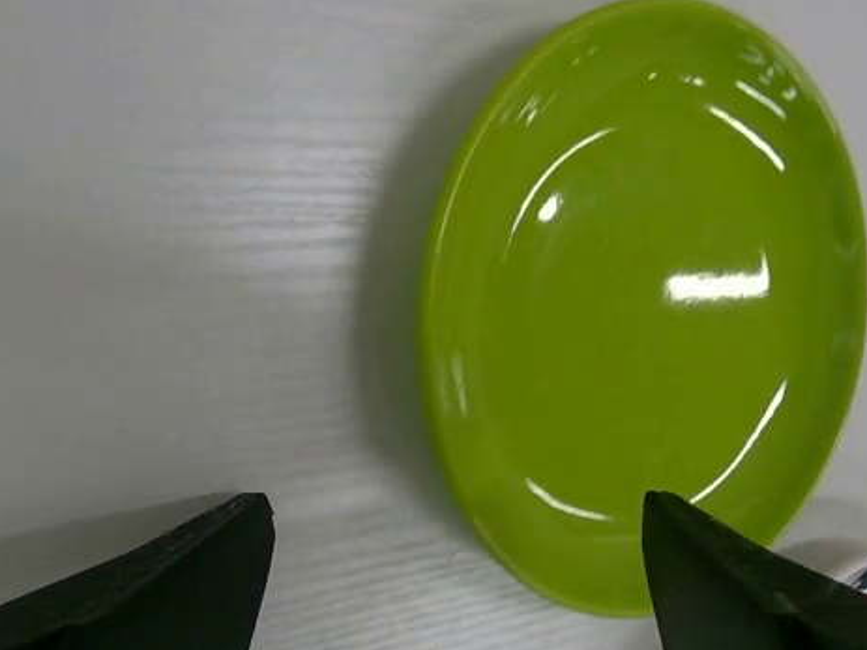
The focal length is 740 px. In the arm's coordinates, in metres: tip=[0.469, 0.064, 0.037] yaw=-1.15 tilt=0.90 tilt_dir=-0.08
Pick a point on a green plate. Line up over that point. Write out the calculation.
Green plate: at (646, 281)
Where the gripper would land: (402, 487)
Offset right in the picture ≈ 0.070 m
Offset up in the picture ≈ 0.048 m
Picture right, in the arm's axes = (cos(yaw), sin(yaw)) = (cos(-1.15), sin(-1.15)) = (0.408, -0.913)
Picture up, in the arm's axes = (-sin(yaw), cos(yaw)) = (0.913, 0.408)
Move = offset right × picture right + offset up × picture up = 0.070 × (0.408, -0.913) + 0.048 × (0.913, 0.408) = (0.072, -0.044) m
Target = tip + move = (0.469, 0.064) + (0.072, -0.044) = (0.541, 0.020) m
Distance to move = √(0.072² + (-0.044)²) = 0.084 m
Lined up before the move (within 0.02 m)? 0.084 ≥ 0.02, so no
